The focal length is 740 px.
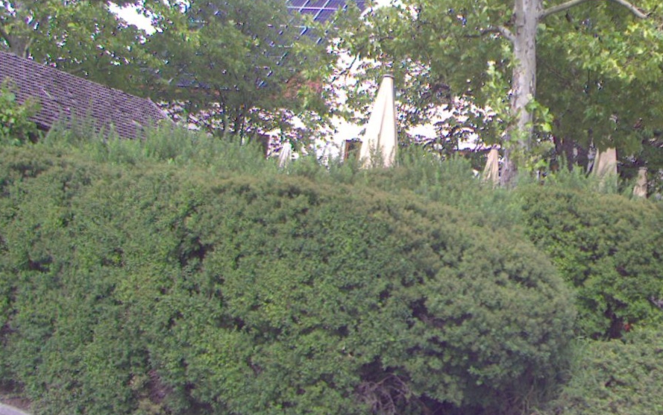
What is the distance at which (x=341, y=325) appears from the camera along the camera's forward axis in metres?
3.64

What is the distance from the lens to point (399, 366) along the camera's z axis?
349 cm

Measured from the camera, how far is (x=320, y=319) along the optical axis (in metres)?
3.78

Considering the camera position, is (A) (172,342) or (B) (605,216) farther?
(B) (605,216)

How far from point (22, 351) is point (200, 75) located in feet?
51.0

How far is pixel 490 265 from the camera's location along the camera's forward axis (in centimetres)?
357

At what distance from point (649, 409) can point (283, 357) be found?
6.29ft

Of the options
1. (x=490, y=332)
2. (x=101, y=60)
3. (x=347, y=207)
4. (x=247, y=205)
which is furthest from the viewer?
(x=101, y=60)

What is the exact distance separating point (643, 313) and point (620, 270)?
0.37 m

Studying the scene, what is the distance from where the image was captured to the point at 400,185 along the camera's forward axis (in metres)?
4.71

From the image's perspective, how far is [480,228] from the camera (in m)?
3.95

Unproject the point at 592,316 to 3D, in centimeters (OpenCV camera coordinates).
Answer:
(193, 77, 519)

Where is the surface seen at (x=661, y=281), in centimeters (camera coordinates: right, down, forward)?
(219, 46, 461)

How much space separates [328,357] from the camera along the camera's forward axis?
3.69m

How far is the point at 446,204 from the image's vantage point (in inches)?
168

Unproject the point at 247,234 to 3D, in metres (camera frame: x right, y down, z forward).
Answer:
(-0.44, 0.15, 4.17)

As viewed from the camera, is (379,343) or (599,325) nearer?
(379,343)

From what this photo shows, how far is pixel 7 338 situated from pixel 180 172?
6.19 feet

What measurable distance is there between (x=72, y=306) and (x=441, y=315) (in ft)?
9.00

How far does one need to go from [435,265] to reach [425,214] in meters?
0.32

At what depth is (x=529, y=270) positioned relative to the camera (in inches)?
147

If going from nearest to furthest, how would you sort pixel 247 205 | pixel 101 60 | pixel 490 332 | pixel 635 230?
pixel 490 332 → pixel 247 205 → pixel 635 230 → pixel 101 60

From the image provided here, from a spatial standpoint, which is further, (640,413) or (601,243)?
(601,243)
